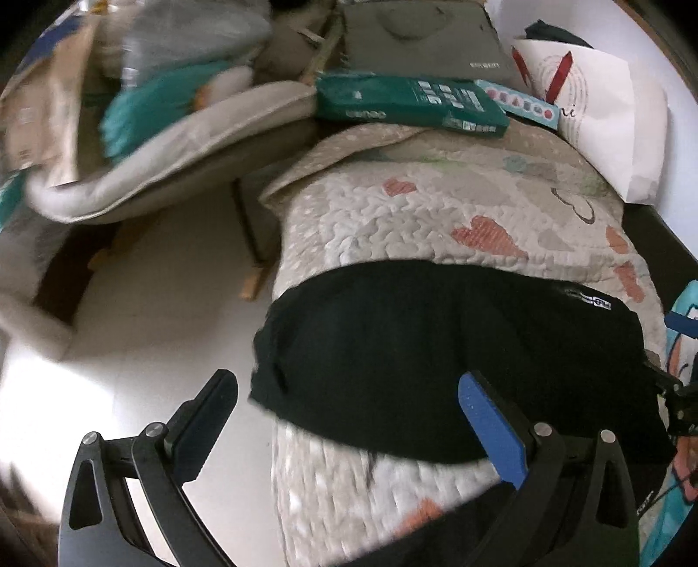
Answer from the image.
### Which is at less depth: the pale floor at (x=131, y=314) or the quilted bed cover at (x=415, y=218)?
the quilted bed cover

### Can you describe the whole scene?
This looks like a bedroom, seen from above a bed with a patterned quilt and dark clothing spread on it. Boxes and bags sit at the far end of the bed, and a cushioned seat piled with things stands to the left on a pale floor. Dark gripper fingers reach in from the bottom of the photo.

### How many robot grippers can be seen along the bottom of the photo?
Two grippers

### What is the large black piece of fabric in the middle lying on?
It is lying on a quilted cover with a heart pattern.

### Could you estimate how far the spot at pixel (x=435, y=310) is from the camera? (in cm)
21.7cm

